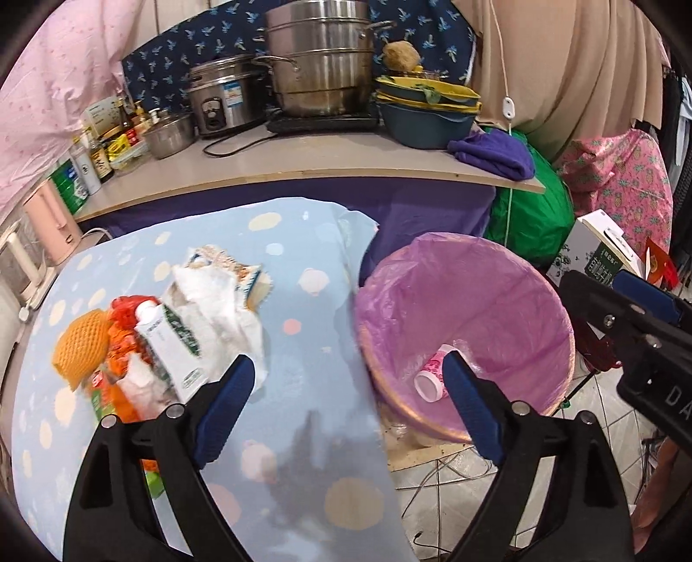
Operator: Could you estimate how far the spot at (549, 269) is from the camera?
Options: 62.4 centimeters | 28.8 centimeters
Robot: 62.4 centimeters
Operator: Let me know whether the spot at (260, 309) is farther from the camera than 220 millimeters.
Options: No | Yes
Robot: Yes
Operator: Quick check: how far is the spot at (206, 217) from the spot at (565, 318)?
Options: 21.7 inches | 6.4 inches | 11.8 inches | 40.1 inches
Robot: 21.7 inches
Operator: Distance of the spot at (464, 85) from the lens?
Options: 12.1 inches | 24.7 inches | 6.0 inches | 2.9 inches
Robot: 24.7 inches
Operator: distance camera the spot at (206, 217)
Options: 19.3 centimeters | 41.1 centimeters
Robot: 41.1 centimeters
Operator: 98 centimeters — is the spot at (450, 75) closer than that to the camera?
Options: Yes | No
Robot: Yes
